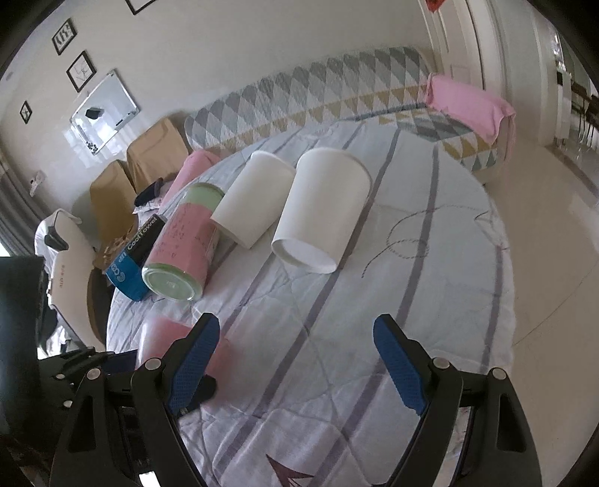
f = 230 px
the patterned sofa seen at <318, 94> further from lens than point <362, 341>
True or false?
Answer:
true
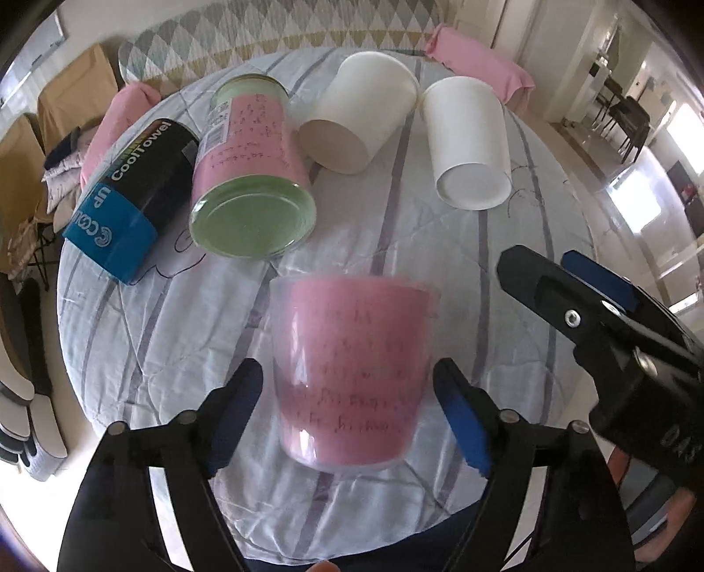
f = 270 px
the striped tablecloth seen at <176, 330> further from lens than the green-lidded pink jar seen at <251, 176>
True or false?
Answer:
true
